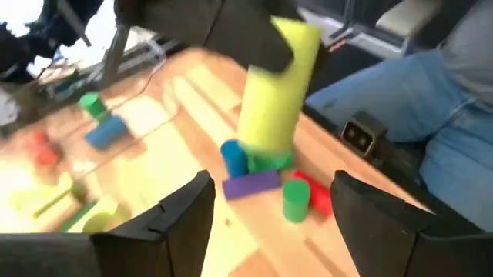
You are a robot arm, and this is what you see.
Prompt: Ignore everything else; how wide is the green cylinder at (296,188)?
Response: 2.5 cm.

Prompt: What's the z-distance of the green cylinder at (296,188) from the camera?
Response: 26.6 cm.

